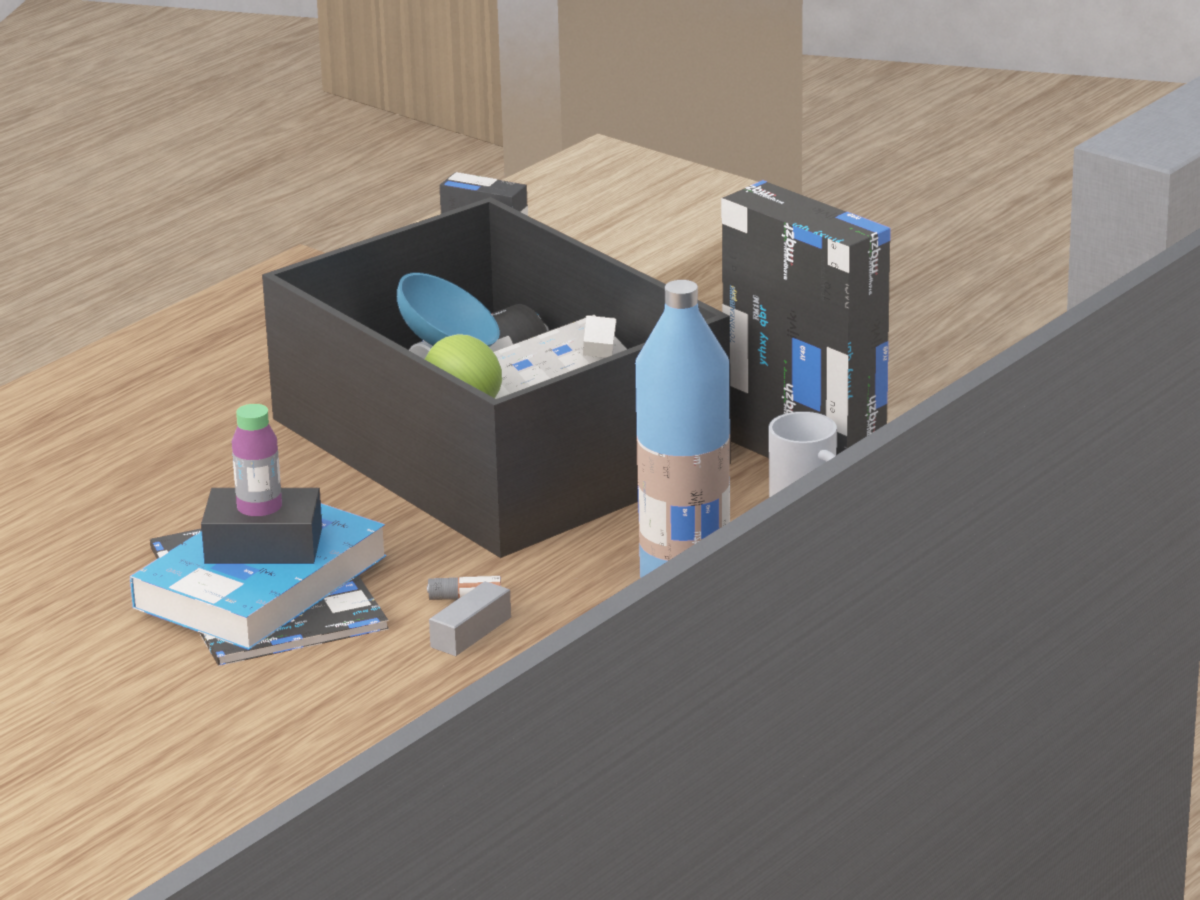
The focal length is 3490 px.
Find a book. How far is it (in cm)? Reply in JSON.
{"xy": [255, 589], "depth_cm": 331.1}
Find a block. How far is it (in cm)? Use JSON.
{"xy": [470, 618], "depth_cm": 328.4}
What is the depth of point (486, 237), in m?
3.814
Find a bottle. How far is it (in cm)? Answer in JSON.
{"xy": [256, 462], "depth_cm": 331.7}
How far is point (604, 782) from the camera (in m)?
2.714
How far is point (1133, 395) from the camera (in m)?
3.213
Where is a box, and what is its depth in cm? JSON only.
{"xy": [804, 314], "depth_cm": 350.1}
